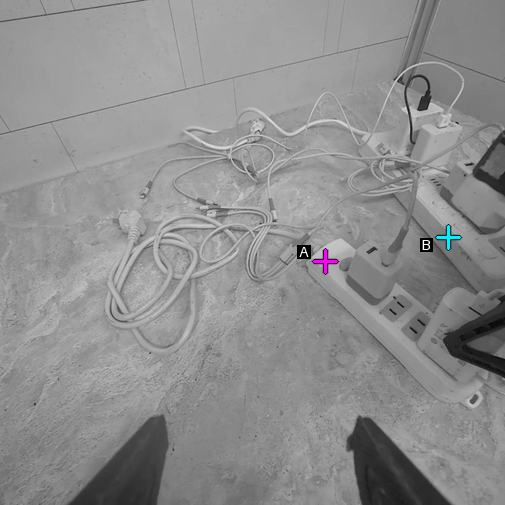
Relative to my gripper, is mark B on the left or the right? Right.
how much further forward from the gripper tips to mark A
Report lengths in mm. About 232 mm.
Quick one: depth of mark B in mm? About 343 mm.
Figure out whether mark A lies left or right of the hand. Right.
